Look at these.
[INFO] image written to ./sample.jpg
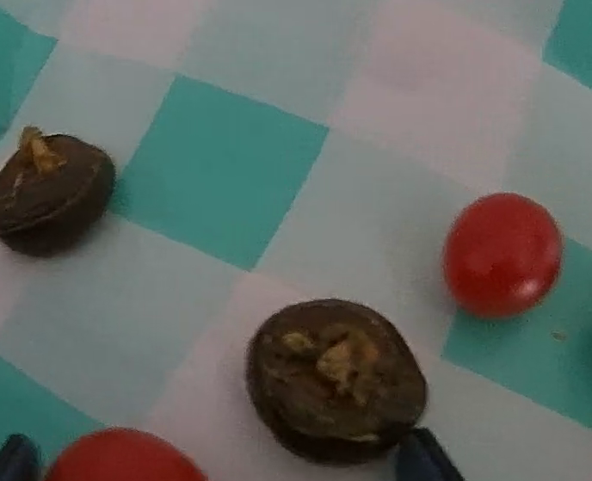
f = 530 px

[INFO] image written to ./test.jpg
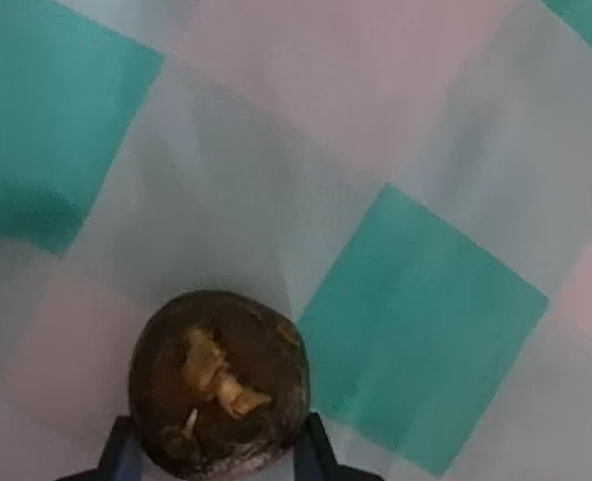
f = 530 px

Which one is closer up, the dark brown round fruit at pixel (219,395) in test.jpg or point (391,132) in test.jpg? dark brown round fruit at pixel (219,395) in test.jpg
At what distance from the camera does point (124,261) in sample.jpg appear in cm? 14.1
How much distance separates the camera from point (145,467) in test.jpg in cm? 11.3
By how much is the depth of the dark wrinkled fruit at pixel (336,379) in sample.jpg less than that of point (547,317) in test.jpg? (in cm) 2.2
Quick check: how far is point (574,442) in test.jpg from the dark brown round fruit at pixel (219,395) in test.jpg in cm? 10.2
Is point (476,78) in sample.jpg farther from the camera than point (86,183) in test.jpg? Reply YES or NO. YES
